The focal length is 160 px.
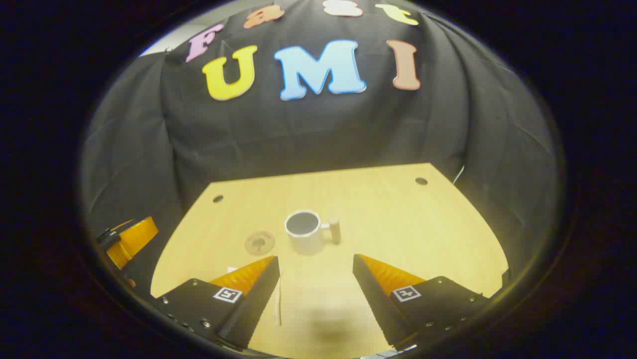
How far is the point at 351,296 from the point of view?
0.26 m

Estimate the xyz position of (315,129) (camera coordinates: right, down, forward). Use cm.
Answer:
(0.8, -32.0, 65.5)

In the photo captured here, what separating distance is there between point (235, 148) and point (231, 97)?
0.992 ft

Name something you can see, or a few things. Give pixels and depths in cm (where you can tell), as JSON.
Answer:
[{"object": "thin pale toothbrush", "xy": [278, 296], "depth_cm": 27.0}, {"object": "cup", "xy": [303, 232]}, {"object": "coaster", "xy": [260, 242], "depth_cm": 40.5}, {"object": "desktop", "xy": [398, 224], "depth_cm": 39.7}]

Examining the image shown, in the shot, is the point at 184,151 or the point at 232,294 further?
the point at 184,151

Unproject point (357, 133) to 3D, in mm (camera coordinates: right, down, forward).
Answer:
(189, -303, 649)

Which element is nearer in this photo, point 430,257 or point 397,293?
point 397,293

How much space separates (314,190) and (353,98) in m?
0.45

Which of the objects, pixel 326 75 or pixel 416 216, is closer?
pixel 416 216

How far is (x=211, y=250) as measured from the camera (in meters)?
0.38

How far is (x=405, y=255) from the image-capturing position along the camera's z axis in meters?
0.32

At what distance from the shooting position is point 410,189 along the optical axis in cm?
51.0

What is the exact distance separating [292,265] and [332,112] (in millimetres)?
635

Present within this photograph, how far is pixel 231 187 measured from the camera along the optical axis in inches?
26.16

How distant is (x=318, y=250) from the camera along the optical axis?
0.36 meters

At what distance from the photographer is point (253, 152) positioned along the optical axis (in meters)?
0.75

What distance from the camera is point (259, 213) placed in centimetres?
50.4

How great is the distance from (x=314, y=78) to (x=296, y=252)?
70.3 centimetres
